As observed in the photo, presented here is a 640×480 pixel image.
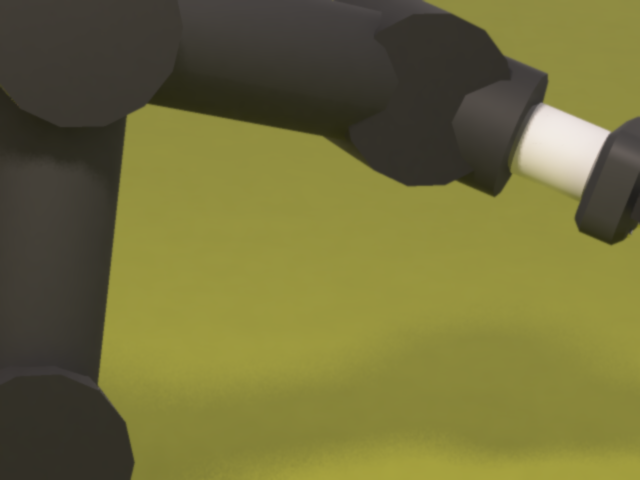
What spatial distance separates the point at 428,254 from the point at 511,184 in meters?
0.315

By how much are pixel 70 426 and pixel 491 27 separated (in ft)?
7.487

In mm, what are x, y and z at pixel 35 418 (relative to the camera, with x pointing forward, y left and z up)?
(1283, 132, -83)

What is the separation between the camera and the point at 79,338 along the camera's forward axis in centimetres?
130.1

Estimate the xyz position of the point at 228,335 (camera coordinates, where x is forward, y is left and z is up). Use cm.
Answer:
(194.5, 6.4, -6.7)

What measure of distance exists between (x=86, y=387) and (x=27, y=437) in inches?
1.41

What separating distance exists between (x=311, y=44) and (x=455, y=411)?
0.468 metres

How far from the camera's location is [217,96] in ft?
4.397

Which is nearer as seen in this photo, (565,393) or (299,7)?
(299,7)

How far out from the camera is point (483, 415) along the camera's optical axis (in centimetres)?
177.0

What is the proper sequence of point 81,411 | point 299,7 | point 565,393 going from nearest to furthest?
point 81,411 < point 299,7 < point 565,393

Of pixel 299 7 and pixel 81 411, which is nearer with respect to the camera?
pixel 81 411

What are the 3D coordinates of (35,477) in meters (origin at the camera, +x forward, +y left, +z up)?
(1.289, 0.133, -0.111)

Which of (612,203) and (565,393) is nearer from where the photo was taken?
(612,203)

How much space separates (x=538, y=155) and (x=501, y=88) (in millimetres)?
40

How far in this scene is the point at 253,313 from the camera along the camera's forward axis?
201.0 cm

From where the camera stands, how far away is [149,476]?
63.67 inches

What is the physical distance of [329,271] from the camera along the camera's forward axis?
2150mm

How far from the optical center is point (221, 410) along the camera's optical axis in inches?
69.24

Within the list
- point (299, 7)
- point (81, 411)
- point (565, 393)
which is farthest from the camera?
point (565, 393)

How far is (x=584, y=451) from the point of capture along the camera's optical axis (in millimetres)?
1700

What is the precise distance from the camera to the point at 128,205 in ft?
7.756

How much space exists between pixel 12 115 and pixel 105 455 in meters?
0.165
